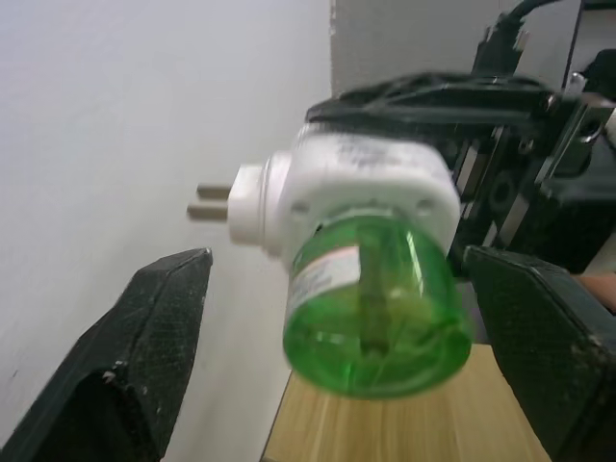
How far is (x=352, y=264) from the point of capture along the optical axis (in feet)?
0.252

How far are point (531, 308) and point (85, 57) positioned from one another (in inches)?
6.94

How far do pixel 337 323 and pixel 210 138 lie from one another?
0.204 meters

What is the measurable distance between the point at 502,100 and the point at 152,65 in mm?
166

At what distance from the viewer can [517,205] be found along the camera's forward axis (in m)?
0.115

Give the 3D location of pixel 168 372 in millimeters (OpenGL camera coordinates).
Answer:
(-26, -27, -71)

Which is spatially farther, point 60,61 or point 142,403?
point 60,61

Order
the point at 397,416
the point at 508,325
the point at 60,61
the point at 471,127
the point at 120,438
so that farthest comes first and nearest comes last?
the point at 397,416
the point at 60,61
the point at 471,127
the point at 508,325
the point at 120,438

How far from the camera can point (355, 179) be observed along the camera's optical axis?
0.086 metres

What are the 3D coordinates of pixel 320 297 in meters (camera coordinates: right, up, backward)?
(0.003, -0.013, -0.073)

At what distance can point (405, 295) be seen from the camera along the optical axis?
0.237 feet

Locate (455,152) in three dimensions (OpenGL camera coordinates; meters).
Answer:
(0.044, 0.022, -0.112)

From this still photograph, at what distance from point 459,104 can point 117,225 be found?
0.149 metres

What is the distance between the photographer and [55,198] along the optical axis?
141mm

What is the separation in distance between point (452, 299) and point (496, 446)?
401 millimetres

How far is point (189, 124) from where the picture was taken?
0.741 ft

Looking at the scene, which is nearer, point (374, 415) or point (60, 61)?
point (60, 61)

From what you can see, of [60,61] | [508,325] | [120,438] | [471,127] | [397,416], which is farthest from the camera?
[397,416]

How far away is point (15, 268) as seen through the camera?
127mm

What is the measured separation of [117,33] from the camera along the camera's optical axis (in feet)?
0.553

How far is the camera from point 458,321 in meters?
0.074

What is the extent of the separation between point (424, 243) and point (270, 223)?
0.038m

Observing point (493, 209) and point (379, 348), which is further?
point (493, 209)
